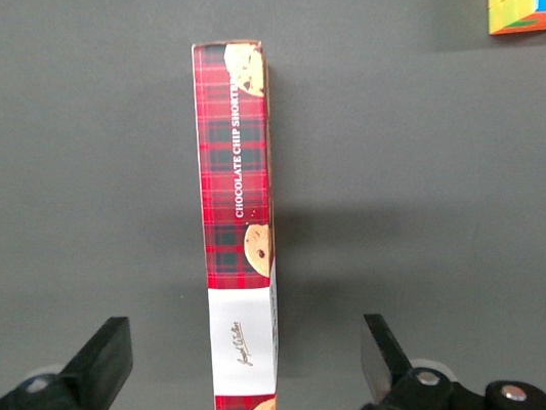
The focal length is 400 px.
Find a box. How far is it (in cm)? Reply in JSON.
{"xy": [237, 236], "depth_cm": 23.4}
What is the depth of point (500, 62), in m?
0.304
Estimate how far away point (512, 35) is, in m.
0.301
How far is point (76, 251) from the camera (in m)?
0.338
